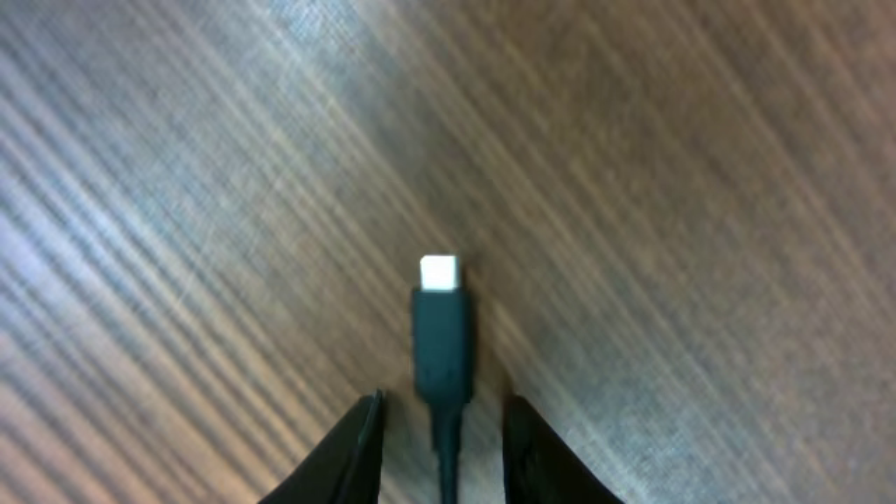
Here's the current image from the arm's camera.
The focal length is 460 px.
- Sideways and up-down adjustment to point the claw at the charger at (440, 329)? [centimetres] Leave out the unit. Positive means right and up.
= (0.0, 2.0)
